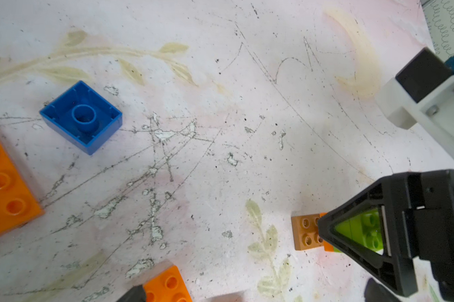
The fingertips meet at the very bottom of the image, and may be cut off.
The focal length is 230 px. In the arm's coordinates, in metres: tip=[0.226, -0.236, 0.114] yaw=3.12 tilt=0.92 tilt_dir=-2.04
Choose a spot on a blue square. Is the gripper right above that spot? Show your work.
Blue square: pixel (81, 117)
Spot straight below the gripper: (192, 277)
Error right in the image ≈ -0.089 m
Error up in the image ≈ 0.099 m
Image right, in the arm's axes = (cos(yaw), sin(yaw)) = (cos(3.12), sin(3.12)) = (-1.000, 0.022)
Image up, in the arm's axes = (-sin(yaw), cos(yaw)) = (-0.022, -1.000)
Move = error right · image right + error up · image up = -0.089 · (-1.000, 0.022) + 0.099 · (-0.022, -1.000) = (0.087, -0.101) m
Goal = tip + move = (0.226, -0.236) + (0.087, -0.101) = (0.313, -0.337) m
Distance to move = √(0.087² + (-0.101)²) = 0.133 m
Lined up (within 0.02 m)? 0.133 ≥ 0.02, so no
